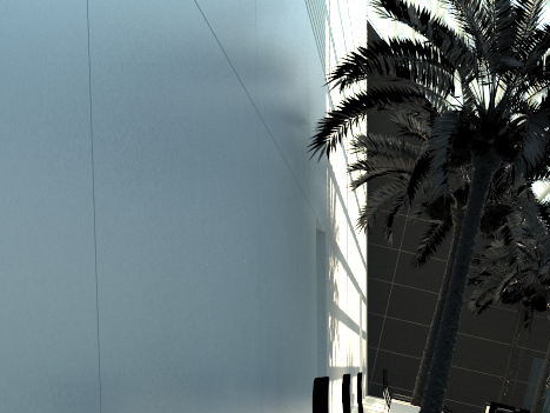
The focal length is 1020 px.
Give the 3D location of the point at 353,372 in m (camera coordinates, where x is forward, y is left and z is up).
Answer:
(26.85, -1.99, -4.20)

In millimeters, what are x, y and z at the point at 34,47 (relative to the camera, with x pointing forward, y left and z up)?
(3969, 822, 516)

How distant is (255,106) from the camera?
960 centimetres

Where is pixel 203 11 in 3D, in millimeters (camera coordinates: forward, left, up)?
(7287, 434, 1199)

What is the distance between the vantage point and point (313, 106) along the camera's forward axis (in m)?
15.7

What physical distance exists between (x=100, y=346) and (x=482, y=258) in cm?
2379

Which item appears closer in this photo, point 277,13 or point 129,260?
point 129,260

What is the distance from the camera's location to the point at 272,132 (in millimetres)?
10720

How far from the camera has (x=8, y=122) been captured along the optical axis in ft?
12.0

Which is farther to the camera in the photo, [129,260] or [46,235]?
[129,260]

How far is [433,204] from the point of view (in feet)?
63.3

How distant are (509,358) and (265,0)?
25932 mm

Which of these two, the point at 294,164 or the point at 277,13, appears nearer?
the point at 277,13

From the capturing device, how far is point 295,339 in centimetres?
1246

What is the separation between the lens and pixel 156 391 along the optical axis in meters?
5.42

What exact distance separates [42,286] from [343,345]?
62.7 ft

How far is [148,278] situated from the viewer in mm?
5391

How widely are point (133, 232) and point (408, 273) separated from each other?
110 feet

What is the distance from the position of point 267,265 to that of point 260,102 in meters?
1.44

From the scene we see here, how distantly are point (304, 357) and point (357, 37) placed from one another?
19404mm

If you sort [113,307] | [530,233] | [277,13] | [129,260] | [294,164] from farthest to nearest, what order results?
[530,233]
[294,164]
[277,13]
[129,260]
[113,307]

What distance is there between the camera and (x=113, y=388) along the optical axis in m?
4.62

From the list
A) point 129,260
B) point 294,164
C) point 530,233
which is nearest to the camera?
point 129,260
